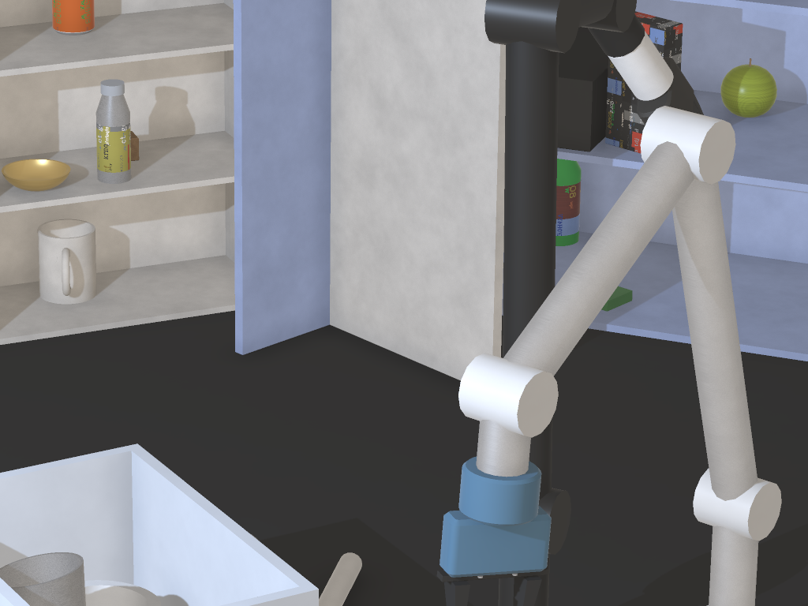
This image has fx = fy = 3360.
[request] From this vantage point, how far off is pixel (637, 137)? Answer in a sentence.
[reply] It's about 4.2 metres away.
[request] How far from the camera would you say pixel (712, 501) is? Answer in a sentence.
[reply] I'd say 3.4 metres.
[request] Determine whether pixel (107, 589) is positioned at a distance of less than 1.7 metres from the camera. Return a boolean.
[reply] false
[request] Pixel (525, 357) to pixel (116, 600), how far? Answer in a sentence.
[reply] The distance is about 0.6 metres.
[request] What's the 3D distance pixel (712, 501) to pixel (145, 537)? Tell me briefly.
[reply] Approximately 0.6 metres.
